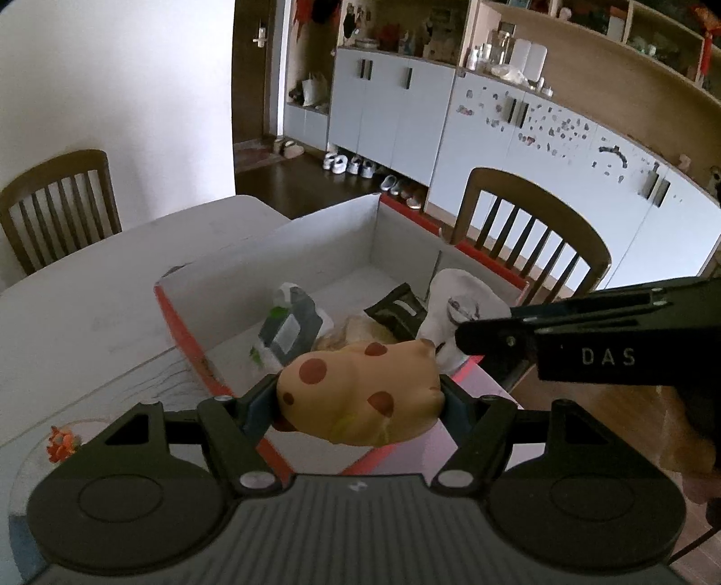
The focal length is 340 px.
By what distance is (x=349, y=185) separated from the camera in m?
2.410

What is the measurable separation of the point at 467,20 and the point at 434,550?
6.878 ft

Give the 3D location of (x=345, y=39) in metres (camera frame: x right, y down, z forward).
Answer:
(-0.084, -1.938, 1.959)

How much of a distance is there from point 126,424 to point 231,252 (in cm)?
24.7

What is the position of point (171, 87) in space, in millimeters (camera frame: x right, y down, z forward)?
(-646, -735, 864)

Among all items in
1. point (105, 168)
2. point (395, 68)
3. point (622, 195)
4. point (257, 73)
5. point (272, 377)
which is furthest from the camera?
point (257, 73)

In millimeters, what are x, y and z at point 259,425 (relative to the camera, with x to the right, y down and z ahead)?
(-36, 47, 115)

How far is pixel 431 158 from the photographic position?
195.3 cm

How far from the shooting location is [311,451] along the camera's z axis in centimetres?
27.5

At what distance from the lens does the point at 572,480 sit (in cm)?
5.1

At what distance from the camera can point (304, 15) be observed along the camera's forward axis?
6.914 feet

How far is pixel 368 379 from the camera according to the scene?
0.441ft

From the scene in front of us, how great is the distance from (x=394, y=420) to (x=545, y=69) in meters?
2.162

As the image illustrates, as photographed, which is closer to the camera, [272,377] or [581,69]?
[272,377]

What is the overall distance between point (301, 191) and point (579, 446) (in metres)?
2.382

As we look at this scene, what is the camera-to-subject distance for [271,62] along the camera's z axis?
94.84 inches

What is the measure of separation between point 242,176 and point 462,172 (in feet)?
5.317

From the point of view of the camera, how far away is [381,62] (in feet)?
5.968

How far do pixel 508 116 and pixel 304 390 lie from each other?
6.112 ft

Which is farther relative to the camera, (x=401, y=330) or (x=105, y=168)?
(x=105, y=168)

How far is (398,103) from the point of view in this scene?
1.905 m

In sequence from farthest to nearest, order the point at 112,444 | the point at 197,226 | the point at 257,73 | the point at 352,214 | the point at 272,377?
the point at 257,73, the point at 197,226, the point at 352,214, the point at 272,377, the point at 112,444
